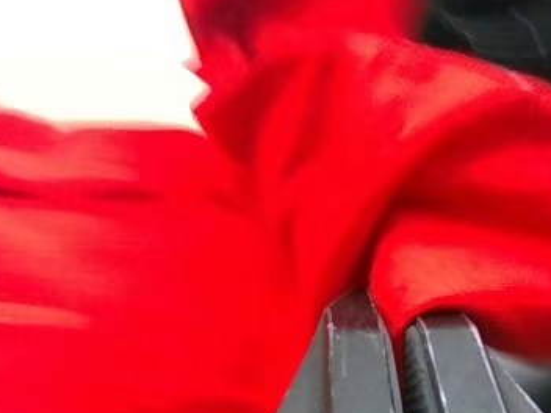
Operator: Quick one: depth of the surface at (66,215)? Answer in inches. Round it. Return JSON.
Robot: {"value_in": 9}
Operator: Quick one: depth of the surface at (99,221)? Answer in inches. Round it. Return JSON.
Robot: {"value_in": 9}
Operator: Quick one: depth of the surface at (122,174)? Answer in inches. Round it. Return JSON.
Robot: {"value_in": 9}
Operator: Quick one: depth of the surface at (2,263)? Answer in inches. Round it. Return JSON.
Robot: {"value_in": 8}
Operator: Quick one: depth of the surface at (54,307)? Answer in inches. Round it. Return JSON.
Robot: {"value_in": 8}
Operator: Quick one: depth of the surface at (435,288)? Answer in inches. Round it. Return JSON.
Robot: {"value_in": 3}
